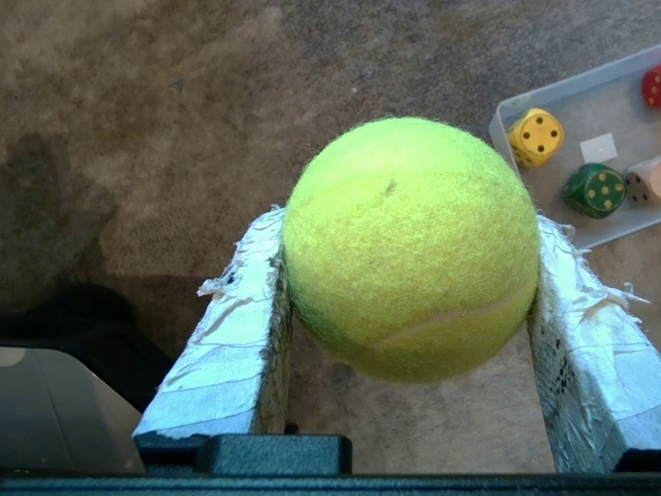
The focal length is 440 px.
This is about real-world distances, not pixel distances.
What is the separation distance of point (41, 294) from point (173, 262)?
0.176 m

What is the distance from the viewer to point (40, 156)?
0.580 metres

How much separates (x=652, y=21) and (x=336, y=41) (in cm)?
38.8

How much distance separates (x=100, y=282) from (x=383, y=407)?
0.393 m

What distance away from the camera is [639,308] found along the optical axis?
52.3 cm

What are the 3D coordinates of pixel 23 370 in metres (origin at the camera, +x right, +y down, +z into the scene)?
(-0.259, 0.104, 0.393)

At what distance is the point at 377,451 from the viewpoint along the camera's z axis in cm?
56.4

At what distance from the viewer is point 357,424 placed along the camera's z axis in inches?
22.20

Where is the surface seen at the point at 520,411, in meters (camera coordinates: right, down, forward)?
(0.243, 0.210, 0.545)

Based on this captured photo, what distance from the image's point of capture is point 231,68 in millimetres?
552

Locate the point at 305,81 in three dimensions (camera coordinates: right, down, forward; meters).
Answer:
(-0.030, -0.203, 0.545)

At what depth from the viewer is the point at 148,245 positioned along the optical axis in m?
0.575

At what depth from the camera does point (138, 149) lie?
568 mm

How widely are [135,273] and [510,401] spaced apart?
0.503 meters

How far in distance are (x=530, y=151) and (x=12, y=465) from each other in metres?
0.588

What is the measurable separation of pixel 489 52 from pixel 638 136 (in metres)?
0.210

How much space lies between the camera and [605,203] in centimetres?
47.2

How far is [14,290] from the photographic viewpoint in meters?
0.594
